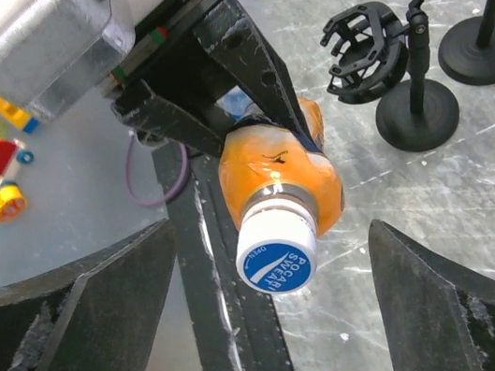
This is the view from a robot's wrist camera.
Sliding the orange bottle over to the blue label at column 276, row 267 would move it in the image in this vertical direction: down.
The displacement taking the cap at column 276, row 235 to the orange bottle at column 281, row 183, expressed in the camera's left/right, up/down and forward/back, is 0.1 cm right, 1.8 cm up and 2.5 cm forward.
